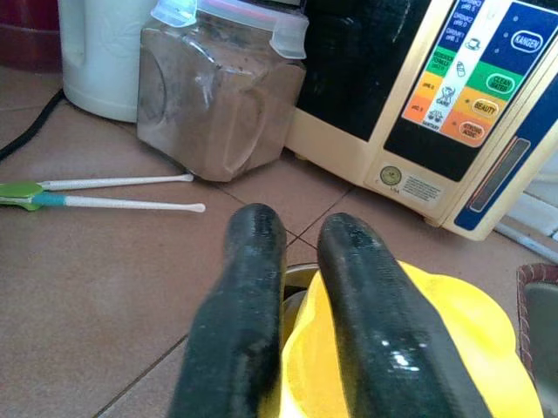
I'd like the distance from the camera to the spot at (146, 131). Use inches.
12.0 in, roughly.
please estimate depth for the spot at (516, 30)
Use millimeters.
It's 240 mm away.
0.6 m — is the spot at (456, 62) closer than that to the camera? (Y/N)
Y.
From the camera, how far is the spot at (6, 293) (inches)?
Its depth is about 7.1 in.
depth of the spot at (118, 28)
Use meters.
Somewhere near 0.290 m.
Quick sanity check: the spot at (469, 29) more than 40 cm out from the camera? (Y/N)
N.
